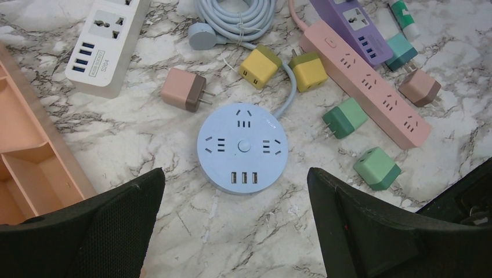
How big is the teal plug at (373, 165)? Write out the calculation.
Physical span ≈ 4.9 cm
Opposite edges: (363, 155), (391, 183)
Apparent span = sqrt((391 - 363)^2 + (183 - 155)^2) = 40 px
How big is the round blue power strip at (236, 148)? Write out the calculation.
Physical span ≈ 10.6 cm
Opposite edges: (197, 148), (288, 148)
Apparent span = 288 - 197 = 91 px
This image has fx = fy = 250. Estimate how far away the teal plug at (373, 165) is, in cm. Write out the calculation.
Distance = focal length * physical span / apparent span = 250 * 4.9 / 40 = 30.6 cm
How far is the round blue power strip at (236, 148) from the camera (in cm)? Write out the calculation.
Distance = focal length * physical span / apparent span = 250 * 10.6 / 91 = 29.1 cm
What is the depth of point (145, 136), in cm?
29.9
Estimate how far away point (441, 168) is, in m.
0.377
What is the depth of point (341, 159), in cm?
34.6
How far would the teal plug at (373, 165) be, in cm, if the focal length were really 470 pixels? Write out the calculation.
Distance = focal length * physical span / apparent span = 470 * 4.9 / 40 = 57.6 cm
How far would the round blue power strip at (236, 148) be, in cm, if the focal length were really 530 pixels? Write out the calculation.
Distance = focal length * physical span / apparent span = 530 * 10.6 / 91 = 61.7 cm
